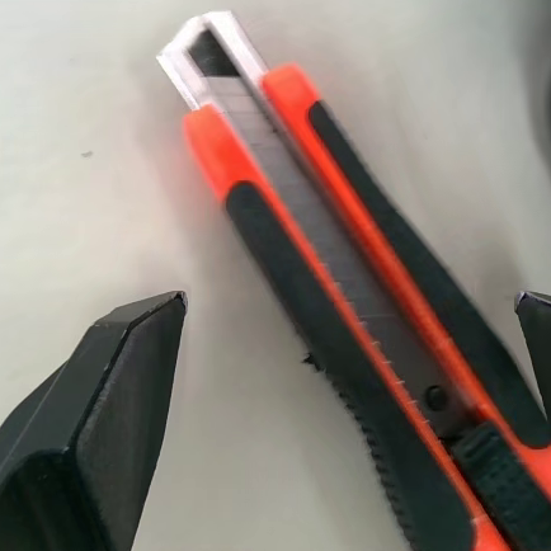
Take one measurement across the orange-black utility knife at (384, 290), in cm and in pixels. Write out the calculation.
Actual size ≈ 3.2 cm
Edge pixels: (302, 337), (437, 261)
Size in pixels = √((437 - 302)² + (337 - 261)²) = 155 px
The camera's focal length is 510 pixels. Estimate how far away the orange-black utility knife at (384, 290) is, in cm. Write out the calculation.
Distance from the camera = focal length × actual size / size in pixels = 510 × 3.2 / 155 = 10.5 cm
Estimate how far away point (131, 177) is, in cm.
10.9
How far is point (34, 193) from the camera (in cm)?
10.7
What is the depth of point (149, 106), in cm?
11.1
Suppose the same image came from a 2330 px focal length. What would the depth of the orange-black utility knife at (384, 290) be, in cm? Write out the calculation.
Distance from the camera = focal length × actual size / size in pixels = 2330 × 3.2 / 155 = 48.1 cm
